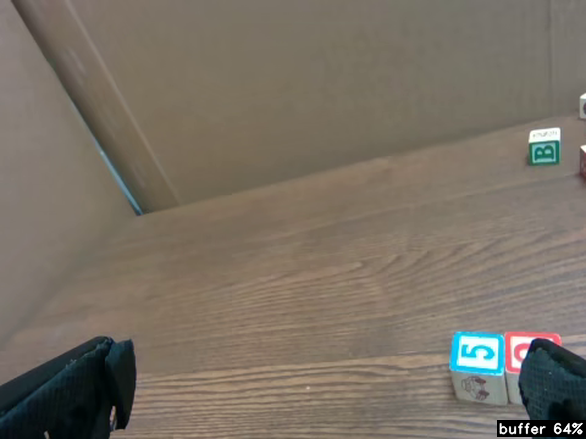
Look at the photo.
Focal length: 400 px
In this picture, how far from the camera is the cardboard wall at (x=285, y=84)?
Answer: about 61.0 cm
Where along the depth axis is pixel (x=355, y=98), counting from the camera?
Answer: about 59.1 cm
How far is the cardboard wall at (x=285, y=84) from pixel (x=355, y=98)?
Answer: about 11.1 cm
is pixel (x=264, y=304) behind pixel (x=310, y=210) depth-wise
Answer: no
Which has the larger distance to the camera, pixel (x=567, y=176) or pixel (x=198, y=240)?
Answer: pixel (x=198, y=240)
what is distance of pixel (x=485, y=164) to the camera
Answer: about 48.2 cm
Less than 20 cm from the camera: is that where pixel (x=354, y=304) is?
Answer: no
